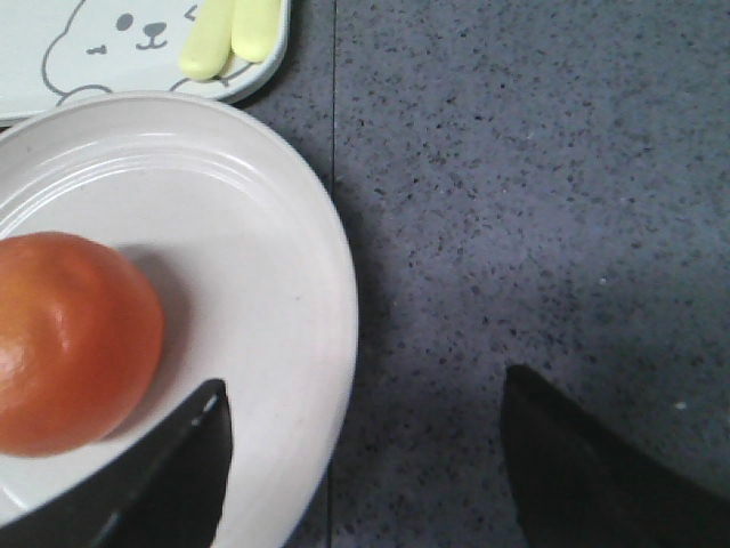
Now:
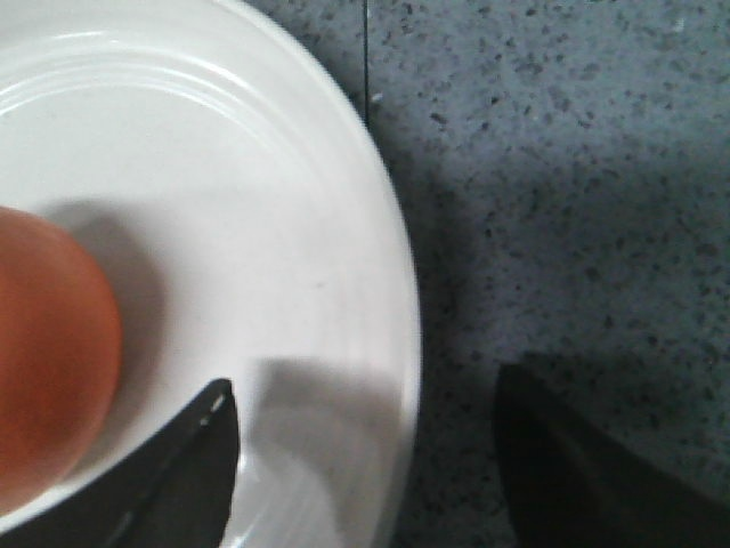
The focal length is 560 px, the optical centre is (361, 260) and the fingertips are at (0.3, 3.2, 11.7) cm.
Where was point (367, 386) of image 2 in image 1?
[326, 362]
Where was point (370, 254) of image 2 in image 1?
[330, 274]
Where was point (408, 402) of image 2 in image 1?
[349, 364]
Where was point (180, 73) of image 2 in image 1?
[208, 161]
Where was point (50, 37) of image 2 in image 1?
[121, 135]
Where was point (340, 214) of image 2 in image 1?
[312, 251]
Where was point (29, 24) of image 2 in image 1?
[107, 127]
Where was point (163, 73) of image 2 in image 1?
[197, 161]
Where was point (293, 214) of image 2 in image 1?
[281, 252]
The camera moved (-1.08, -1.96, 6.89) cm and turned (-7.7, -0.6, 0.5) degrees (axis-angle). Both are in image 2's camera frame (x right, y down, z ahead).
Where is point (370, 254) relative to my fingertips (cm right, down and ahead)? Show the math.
Same point in image 1: (330, 274)
Lens distortion: small
With the camera's turn undone = (330, 274) rotated by (7.7, 0.6, -0.5) degrees = (336, 199)
Shift in y = 199 - 254 = -55 px
Pixels from centre = 199 - 260 = -61 px
Depth = (focal length · move down - pixels from centre · move ahead) / shift = (560 · (-1.96) - (-61) · 6.89) / (-55) = (-1097.6 - (-420.29)) / (-55) = -677.31 / (-55) = 12.3 cm
Right of the camera = (x - centre x) · depth / focal length = (370 - 361) · 12.3 / 560 = 0.2 cm
Down from the camera = (y - centre y) · depth / focal length = (254 - 260) · 12.3 / 560 = -0.1 cm
Offset = (right, down, depth) - fingertips = (0.2, -0.1, 12.3) - (0.3, 3.2, 11.7) = (-0.1, -3.3, 0.6) cm
Would closing now pinch that exact spot? no
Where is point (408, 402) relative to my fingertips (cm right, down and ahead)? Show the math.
Same point in image 1: (349, 364)
Lens distortion: small
With the camera's turn undone = (349, 364) rotated by (7.7, 0.6, -0.5) degrees = (356, 288)
Shift in y = 288 - 402 = -114 px
Pixels from centre = 288 - 260 = 28 px
Depth = (focal length · move down - pixels from centre · move ahead) / shift = (560 · (-1.96) - 28 · 6.89) / (-114) = (-1097.6 - 192.92) / (-114) = -1290.52 / (-114) = 11.3 cm
Right of the camera = (x - centre x) · depth / focal length = (408 - 361) · 11.3 / 560 = 0.9 cm
Down from the camera = (y - centre y) · depth / focal length = (402 - 260) · 11.3 / 560 = 2.9 cm
Offset = (right, down, depth) - fingertips = (0.9, 2.9, 11.3) - (0.3, 3.2, 11.7) = (0.6, -0.3, -0.4) cm
Would closing now pinch that exact spot? yes
